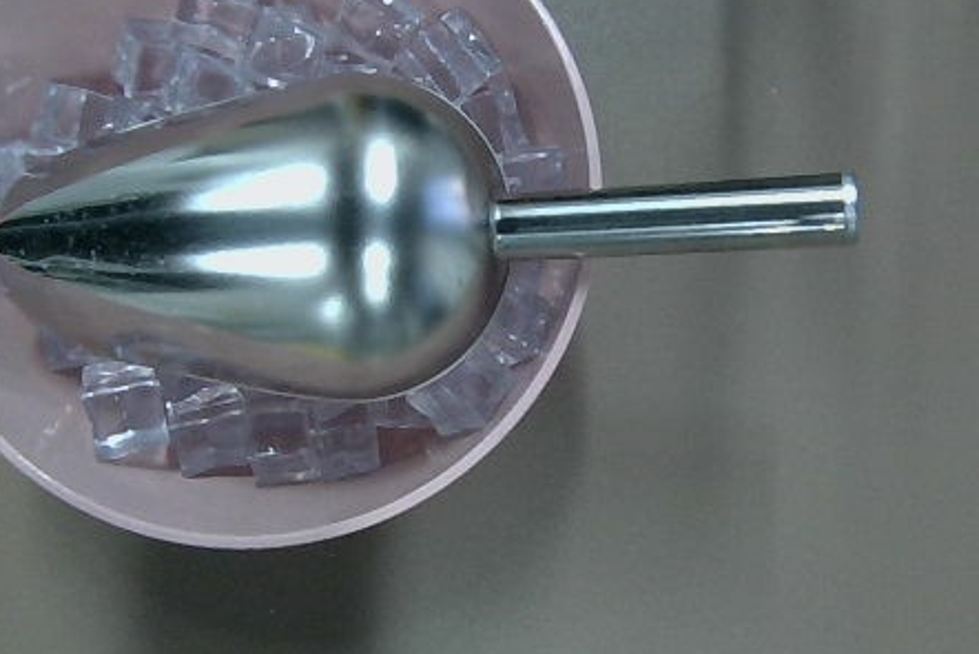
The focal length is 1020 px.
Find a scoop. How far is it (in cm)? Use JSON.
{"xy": [313, 238], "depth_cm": 27.5}
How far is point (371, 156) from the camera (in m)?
0.273
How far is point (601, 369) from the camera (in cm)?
38.2
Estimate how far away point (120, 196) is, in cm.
29.1
